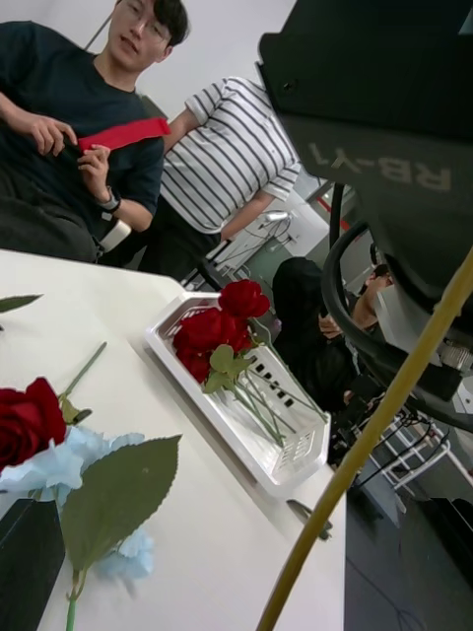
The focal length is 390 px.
Farther one, the spot at pixel x=230, y=605 or the spot at pixel x=139, y=28? -> Farther: the spot at pixel x=139, y=28
Measure the spot at pixel x=62, y=26 to the spot at pixel x=230, y=605, straight line. Give it in inches. -> That's roughly 93.6 in.
Can you tell if the spot at pixel x=281, y=511 is closer to the camera than the spot at pixel x=360, y=486? Answer yes or no. -> Yes.
